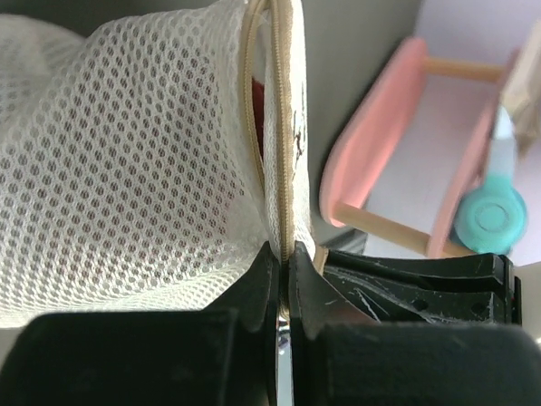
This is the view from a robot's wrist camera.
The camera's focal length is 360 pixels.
The estimated depth of the point at column 214, row 192 from the camera is 163 mm.
In the real scene, the point at column 323, row 158 and the point at column 214, row 192 are separated by 385 mm, point to point.
In camera coordinates, the point at column 323, row 158 has a depth of 528 mm.
Weighing the point at column 392, row 12 against the point at column 72, row 251 for camera distance, the nearer is the point at column 72, row 251.
From the viewpoint of this photo, the point at column 55, row 244 is 162 mm away.
The front-to-back separation from the point at column 137, row 273 back to the point at column 335, row 33 is 278 mm.
